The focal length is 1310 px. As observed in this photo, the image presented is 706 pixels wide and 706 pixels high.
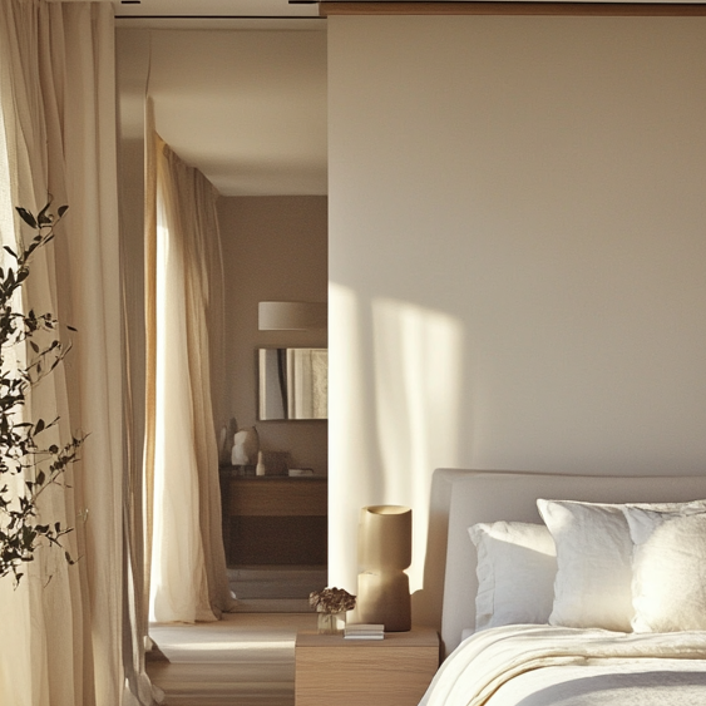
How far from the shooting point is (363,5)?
16.6ft

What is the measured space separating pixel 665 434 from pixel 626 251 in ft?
2.34

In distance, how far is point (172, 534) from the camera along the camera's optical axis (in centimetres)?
513

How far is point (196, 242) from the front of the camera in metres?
5.15

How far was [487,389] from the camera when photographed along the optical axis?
5025 mm

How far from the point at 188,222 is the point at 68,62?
0.74 metres

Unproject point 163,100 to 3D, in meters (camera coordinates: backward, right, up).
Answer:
(-5.23, -0.75, 0.99)

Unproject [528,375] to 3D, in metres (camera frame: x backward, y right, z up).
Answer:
(-5.03, 0.67, -0.09)

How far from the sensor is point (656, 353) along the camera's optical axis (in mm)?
5047

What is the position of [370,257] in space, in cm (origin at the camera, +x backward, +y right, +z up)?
(-504, 7, 36)

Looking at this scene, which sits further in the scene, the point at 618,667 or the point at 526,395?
the point at 526,395

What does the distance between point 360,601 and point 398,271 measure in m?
1.26

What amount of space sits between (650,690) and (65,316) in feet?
8.31

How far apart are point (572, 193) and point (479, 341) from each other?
0.67 metres

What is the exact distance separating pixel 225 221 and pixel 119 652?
1700 millimetres

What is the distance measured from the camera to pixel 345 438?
198 inches

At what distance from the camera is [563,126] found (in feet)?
16.7

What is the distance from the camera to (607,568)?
13.8 feet

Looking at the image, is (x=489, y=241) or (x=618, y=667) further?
(x=489, y=241)

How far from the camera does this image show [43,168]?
466 centimetres
